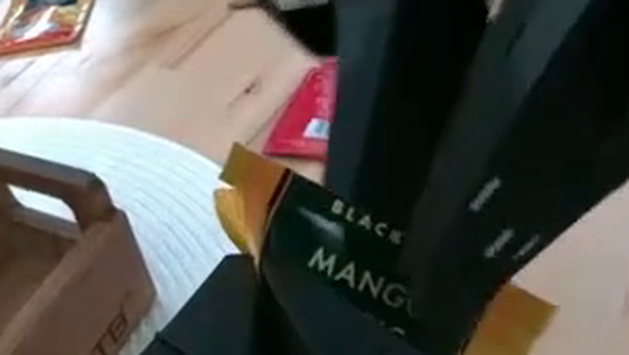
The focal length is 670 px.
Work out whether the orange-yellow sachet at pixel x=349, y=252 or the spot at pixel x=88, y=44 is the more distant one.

The spot at pixel x=88, y=44.

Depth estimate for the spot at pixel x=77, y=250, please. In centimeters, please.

Approximately 21.4 cm.

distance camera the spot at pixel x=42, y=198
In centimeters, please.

The depth is 29.1 cm.

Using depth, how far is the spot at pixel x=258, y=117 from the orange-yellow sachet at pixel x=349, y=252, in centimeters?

About 23.5 cm.

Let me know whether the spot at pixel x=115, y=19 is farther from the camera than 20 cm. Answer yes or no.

Yes

